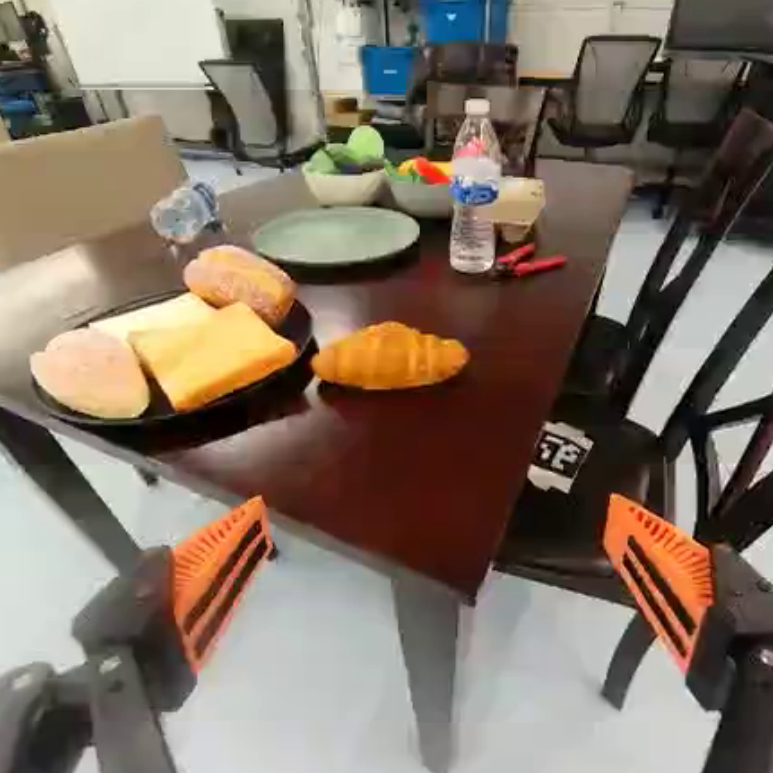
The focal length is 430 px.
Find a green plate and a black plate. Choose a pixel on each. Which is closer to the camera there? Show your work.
Green plate: at (314, 235), depth ≈ 69.5 cm
Black plate: at (289, 325), depth ≈ 47.0 cm
Depths: 47.0 < 69.5
Closer to the camera: black plate
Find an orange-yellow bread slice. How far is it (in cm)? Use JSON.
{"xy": [201, 361], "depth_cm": 36.9}
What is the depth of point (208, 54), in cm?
347.2
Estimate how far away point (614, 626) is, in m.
0.924
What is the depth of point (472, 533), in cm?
27.9
